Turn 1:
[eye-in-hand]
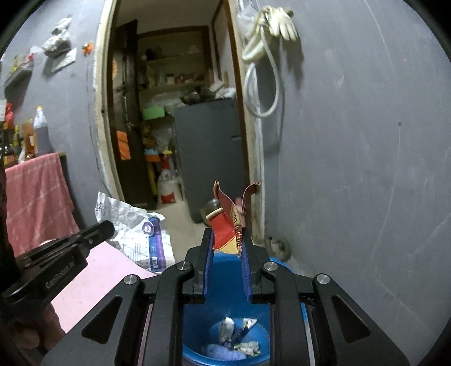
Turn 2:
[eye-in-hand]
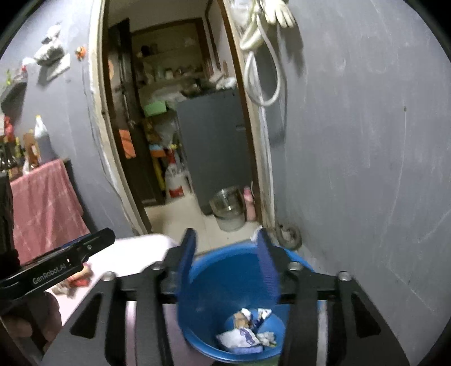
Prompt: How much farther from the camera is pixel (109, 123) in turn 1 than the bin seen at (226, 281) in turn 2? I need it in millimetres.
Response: 273

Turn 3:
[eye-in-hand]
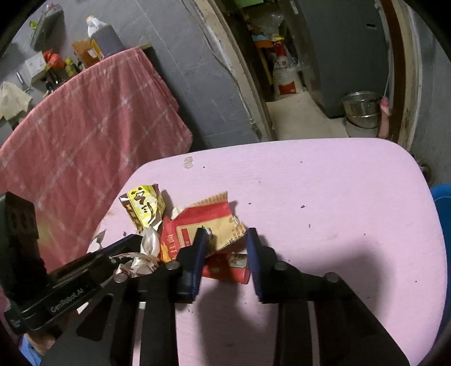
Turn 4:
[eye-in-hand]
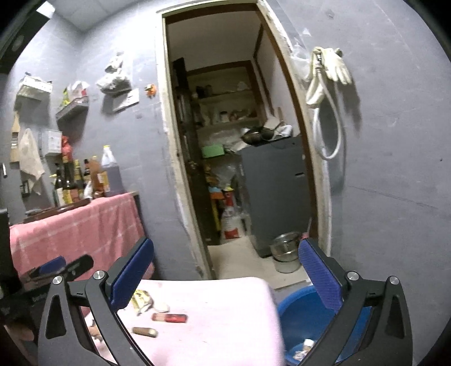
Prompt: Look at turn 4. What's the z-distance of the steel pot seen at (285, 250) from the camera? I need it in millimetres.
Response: 1009

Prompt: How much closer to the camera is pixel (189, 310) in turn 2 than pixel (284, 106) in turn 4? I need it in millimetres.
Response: 1133

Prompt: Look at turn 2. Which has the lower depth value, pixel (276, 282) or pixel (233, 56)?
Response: pixel (276, 282)

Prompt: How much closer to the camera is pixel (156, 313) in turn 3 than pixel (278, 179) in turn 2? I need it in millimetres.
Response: 840

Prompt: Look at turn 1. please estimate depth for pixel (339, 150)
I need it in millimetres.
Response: 453

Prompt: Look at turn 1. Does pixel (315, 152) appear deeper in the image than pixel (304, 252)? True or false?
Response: False

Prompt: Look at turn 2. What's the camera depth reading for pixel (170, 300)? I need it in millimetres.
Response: 64

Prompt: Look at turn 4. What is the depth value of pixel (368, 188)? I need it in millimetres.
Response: 563

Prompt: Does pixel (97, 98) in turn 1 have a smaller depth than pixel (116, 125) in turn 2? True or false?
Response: True

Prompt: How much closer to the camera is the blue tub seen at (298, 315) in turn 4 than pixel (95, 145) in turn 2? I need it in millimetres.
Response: 262

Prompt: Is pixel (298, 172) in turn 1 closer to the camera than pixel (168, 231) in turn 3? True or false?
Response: False

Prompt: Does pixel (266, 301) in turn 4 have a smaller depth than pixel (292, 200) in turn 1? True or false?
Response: True

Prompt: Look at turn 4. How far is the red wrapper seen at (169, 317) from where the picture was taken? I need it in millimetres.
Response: 278

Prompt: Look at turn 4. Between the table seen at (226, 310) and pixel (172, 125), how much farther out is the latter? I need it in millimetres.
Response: 488

